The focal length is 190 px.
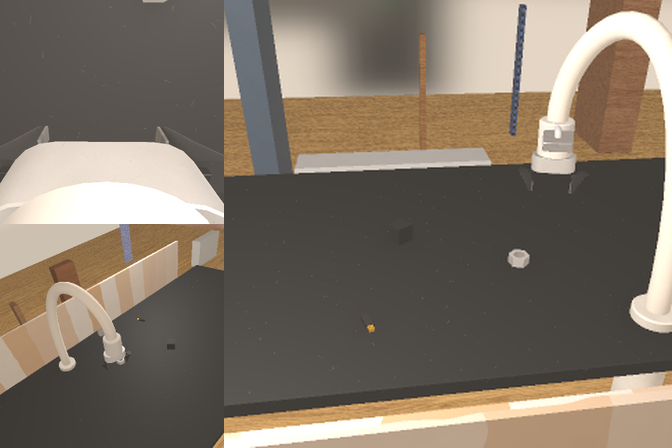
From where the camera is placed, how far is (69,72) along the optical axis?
0.810 feet

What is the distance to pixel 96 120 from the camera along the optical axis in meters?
0.274

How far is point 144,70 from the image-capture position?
0.820 feet

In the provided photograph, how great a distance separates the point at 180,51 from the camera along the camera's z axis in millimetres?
243

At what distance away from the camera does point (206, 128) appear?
285 millimetres
